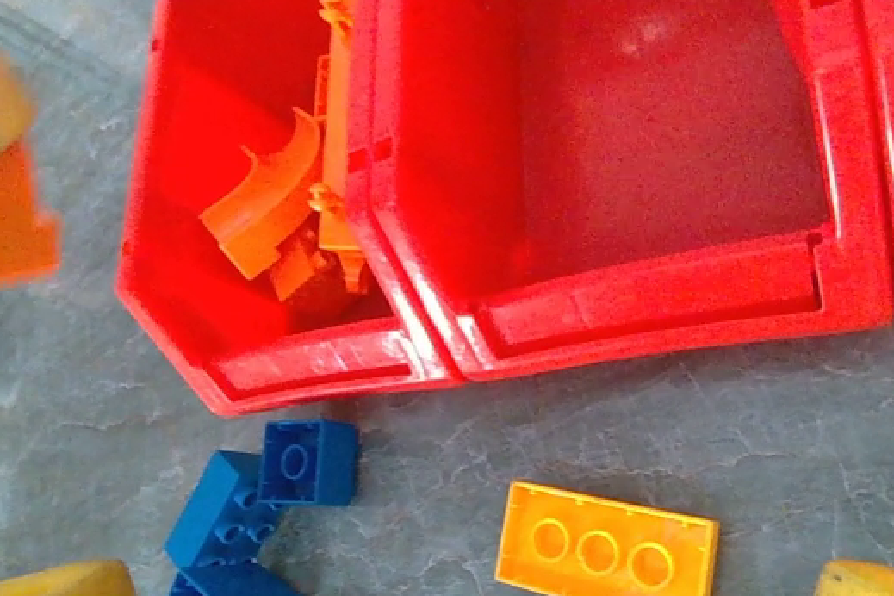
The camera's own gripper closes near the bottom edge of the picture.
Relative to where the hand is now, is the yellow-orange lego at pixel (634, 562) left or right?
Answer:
Right
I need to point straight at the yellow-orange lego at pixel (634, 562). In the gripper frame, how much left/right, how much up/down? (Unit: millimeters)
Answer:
47 mm right / 70 mm down
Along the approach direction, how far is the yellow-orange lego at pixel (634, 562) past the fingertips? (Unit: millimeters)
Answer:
Approximately 78 mm
